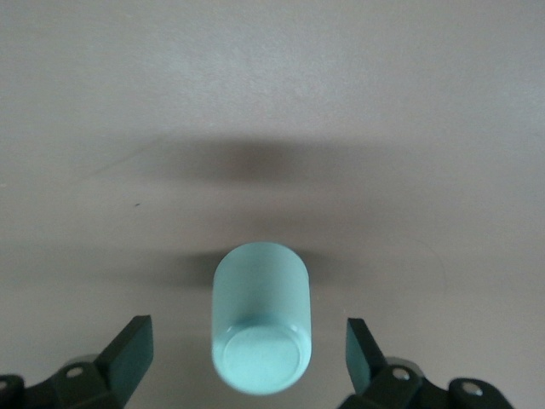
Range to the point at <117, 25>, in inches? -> approximately 8.1 inches
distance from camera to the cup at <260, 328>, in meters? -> approximately 0.170 meters
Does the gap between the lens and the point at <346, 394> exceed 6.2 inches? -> yes
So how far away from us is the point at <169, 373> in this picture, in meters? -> approximately 0.277 meters
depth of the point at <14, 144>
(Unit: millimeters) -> approximately 222 millimeters
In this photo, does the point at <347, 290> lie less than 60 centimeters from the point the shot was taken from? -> yes
